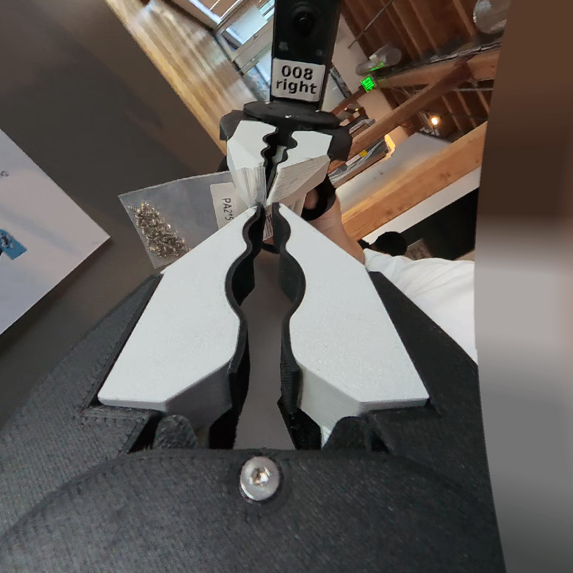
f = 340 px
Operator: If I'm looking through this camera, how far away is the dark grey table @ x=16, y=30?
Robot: Close to 17.8 cm.
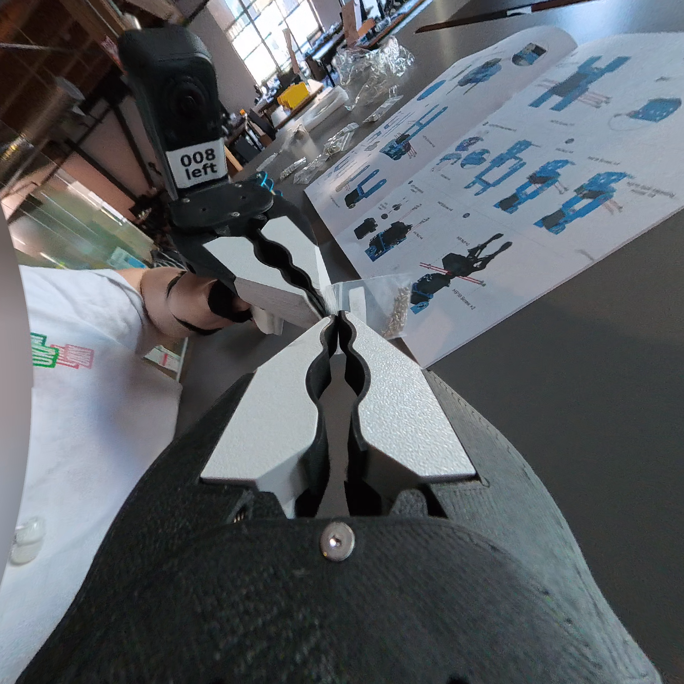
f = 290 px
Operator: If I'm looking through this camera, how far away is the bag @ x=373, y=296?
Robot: Close to 15.4 cm.
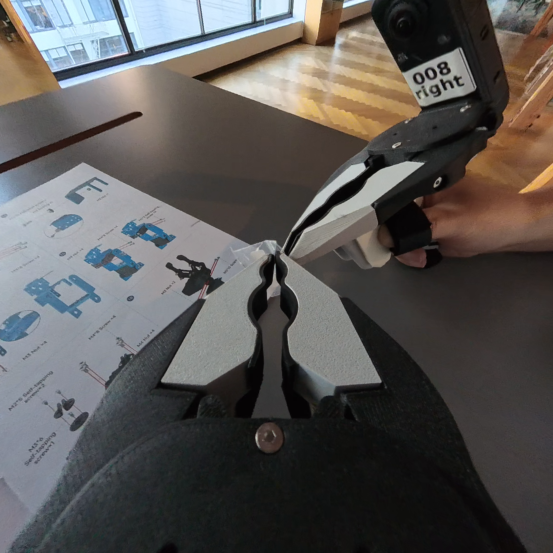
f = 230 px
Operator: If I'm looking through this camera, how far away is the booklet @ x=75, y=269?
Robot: Close to 19.9 cm.
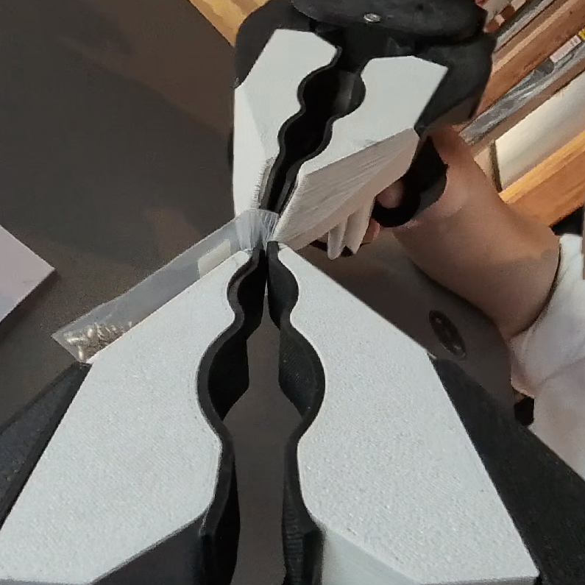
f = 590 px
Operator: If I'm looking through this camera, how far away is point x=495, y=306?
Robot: Close to 42.3 cm.
